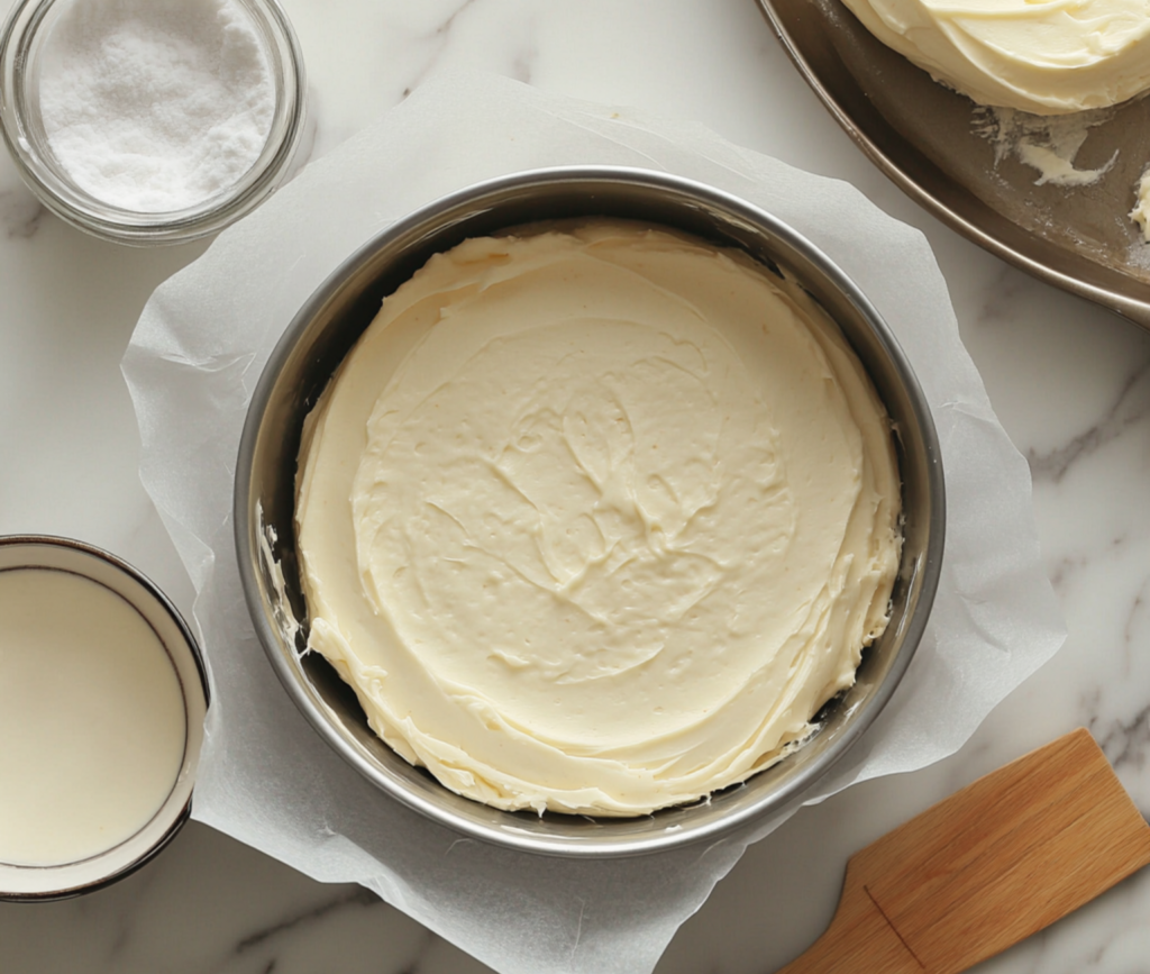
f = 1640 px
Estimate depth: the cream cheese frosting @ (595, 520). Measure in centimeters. 48.1 cm
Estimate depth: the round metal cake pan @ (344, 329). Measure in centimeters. 48.9 cm
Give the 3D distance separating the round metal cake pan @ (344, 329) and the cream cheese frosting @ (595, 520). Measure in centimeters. 9.4 cm
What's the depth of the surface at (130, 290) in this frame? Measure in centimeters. 51.8 cm
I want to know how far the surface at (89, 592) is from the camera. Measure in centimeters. 49.7 cm
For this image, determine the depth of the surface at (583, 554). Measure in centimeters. 48.1 cm
